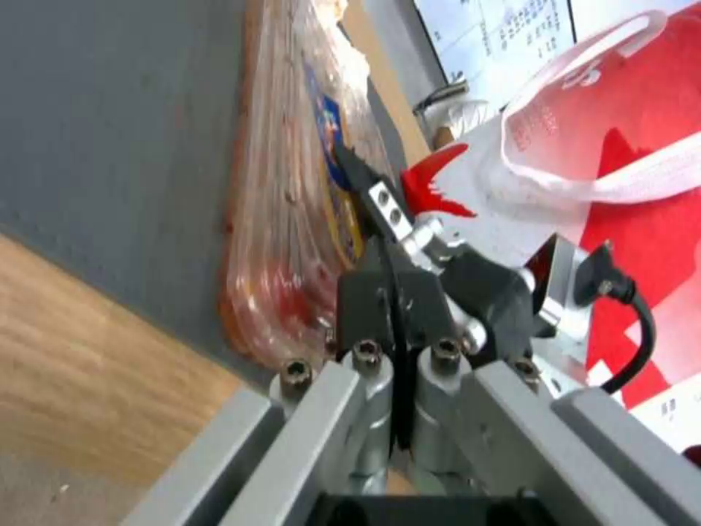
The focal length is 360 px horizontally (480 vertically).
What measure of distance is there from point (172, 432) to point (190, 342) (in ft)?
0.071

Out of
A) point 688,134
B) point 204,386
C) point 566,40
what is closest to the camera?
point 204,386

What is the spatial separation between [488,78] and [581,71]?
3182mm

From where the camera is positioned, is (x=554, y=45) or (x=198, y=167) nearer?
(x=198, y=167)

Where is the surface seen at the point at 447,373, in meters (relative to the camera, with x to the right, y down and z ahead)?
(0.025, 0.021, 0.090)

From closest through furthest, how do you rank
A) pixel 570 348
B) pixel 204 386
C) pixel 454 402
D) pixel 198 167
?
pixel 454 402
pixel 204 386
pixel 198 167
pixel 570 348

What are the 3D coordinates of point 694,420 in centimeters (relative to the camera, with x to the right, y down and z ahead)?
(25.5, 8.7, 25.9)

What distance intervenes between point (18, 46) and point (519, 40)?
3.268m

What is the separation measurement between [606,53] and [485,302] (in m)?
0.256

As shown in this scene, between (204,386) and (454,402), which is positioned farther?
(204,386)

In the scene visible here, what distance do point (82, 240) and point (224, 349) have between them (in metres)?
0.049

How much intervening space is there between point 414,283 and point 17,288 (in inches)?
4.22

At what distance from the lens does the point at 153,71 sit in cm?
13.5

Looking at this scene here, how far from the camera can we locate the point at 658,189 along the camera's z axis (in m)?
0.219

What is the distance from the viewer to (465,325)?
0.136 m

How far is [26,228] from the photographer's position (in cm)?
8.4

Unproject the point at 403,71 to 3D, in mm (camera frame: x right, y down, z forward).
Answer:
(476, -1266, 3112)

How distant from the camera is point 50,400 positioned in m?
0.079

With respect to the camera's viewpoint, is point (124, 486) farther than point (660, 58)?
No

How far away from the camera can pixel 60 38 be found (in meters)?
0.106

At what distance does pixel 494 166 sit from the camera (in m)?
0.333

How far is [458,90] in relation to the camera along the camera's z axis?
7.134 ft

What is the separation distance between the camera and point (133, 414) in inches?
3.66
